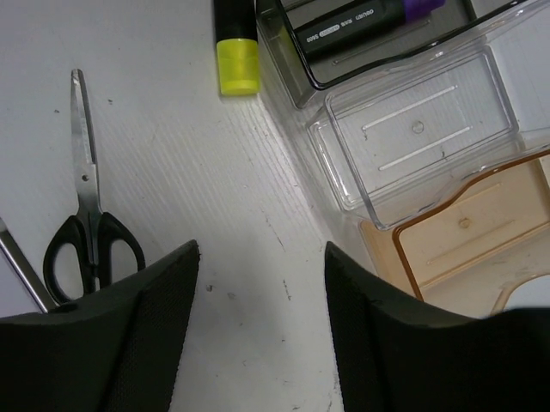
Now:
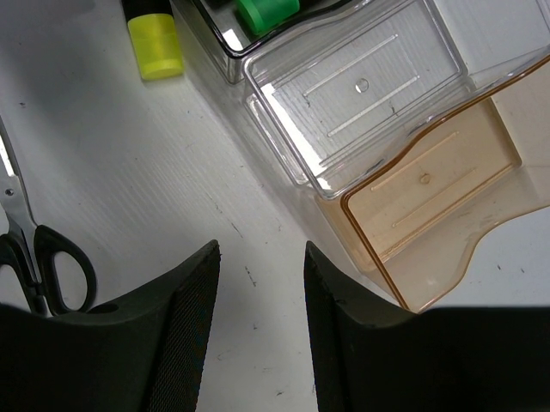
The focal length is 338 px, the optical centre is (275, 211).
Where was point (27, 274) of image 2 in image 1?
[86, 255]
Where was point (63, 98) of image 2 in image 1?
[146, 100]
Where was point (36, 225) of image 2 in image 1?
[102, 211]
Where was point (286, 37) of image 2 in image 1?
[366, 78]
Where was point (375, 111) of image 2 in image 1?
[427, 153]
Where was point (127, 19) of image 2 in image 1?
[217, 40]
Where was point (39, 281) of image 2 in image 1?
[95, 264]
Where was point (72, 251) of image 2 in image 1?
[129, 241]
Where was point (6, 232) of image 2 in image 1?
[75, 213]
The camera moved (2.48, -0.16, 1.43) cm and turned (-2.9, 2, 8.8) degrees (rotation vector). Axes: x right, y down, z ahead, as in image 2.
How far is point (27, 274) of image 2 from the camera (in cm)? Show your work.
Match in image 1: (86, 255)
Lens distortion: small
Corrected for the turn = (86, 255) rotated by (2.9, -2, -8.8) degrees = (80, 268)
Parallax in x = 80 - 27 = 53 px
Pixels from centre = 80 - 275 = -195 px
Depth = (focal length * move right - pixels from centre * move ahead) / parallax = (338 * 2.48 - (-195) * 1.43) / 53 = (838.24 - (-278.85)) / 53 = 1117.09 / 53 = 21.1 cm
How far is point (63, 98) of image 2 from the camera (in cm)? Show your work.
Match in image 1: (146, 100)
Lens distortion: small
Corrected for the turn = (146, 100) rotated by (2.9, -2, -8.8) degrees = (113, 102)
Parallax in x = 113 - 63 = 50 px
Pixels from centre = 113 - 275 = -162 px
Depth = (focal length * move right - pixels from centre * move ahead) / parallax = (338 * 2.48 - (-162) * 1.43) / 50 = (838.24 - (-231.66)) / 50 = 1069.9 / 50 = 21.4 cm
